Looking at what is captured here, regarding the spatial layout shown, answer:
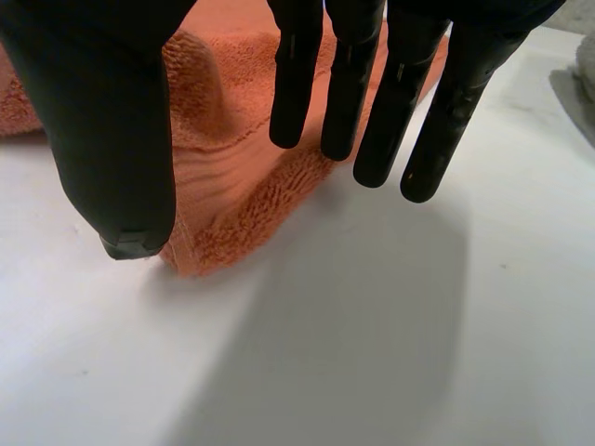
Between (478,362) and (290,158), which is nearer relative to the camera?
(478,362)

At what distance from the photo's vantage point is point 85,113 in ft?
0.200

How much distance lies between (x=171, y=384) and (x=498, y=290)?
12.2 centimetres

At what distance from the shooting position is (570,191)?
20.0 centimetres

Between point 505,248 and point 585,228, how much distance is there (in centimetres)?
5.3

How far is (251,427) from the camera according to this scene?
0.096m

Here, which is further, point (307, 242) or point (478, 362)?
point (307, 242)

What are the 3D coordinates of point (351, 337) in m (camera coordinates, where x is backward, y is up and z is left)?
(-0.119, -0.038, -0.019)

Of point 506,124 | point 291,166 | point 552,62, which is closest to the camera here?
point 291,166

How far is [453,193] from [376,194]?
0.137 ft

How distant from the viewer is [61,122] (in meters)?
0.062

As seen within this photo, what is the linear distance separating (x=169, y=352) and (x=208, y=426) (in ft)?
0.081

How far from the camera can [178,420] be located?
0.311 feet

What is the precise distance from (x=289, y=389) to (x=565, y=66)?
450 mm

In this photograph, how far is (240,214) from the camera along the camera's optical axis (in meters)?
0.145

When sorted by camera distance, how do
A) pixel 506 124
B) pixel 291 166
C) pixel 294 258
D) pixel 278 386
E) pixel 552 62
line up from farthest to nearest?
1. pixel 552 62
2. pixel 506 124
3. pixel 291 166
4. pixel 294 258
5. pixel 278 386

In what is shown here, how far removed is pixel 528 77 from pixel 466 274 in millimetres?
287

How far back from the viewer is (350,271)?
14.0cm

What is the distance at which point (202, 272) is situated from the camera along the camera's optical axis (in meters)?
0.130

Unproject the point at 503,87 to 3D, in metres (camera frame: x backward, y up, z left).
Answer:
(-0.309, 0.113, -0.178)

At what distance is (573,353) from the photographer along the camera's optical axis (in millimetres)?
124

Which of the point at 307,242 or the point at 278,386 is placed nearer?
the point at 278,386

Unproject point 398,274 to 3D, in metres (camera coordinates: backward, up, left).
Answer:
(-0.142, -0.021, -0.040)
